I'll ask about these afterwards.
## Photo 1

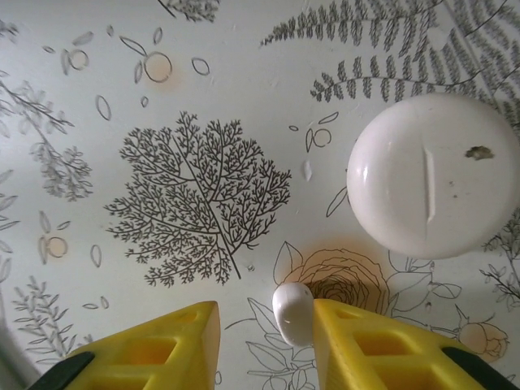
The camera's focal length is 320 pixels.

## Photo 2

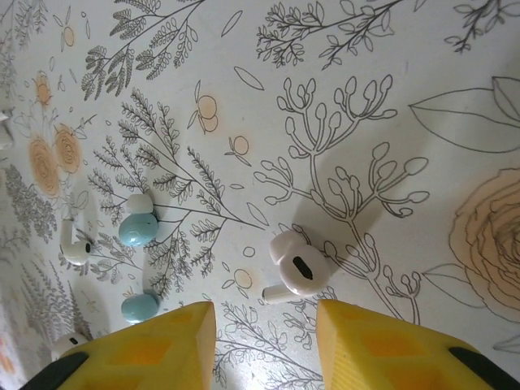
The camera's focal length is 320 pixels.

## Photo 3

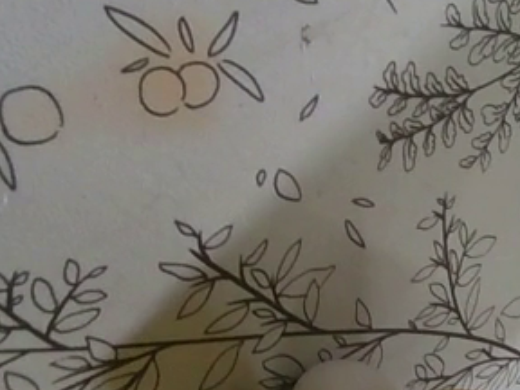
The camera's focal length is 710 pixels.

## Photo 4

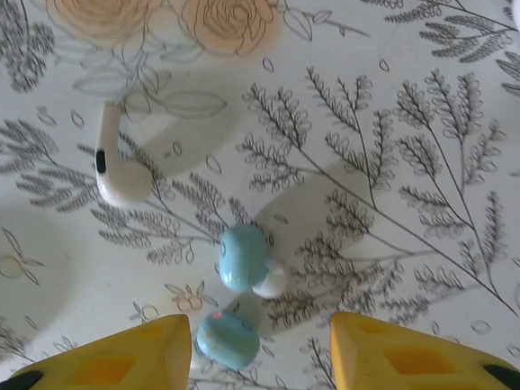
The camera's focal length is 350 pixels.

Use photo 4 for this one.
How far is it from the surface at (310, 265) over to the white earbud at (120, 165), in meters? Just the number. 0.071
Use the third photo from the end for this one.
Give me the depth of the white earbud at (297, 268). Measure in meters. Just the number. 0.099
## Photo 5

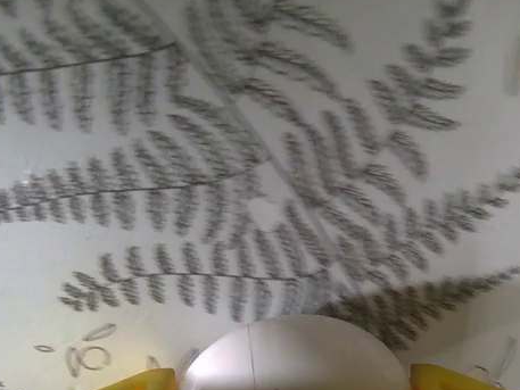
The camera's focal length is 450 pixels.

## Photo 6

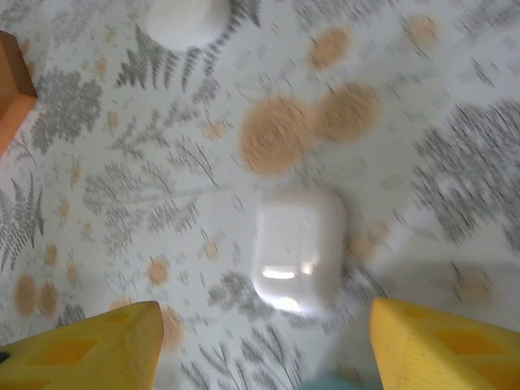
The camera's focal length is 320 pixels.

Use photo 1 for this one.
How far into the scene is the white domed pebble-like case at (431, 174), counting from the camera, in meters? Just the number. 0.085
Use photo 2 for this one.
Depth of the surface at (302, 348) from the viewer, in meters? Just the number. 0.122
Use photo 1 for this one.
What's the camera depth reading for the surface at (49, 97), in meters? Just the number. 0.103
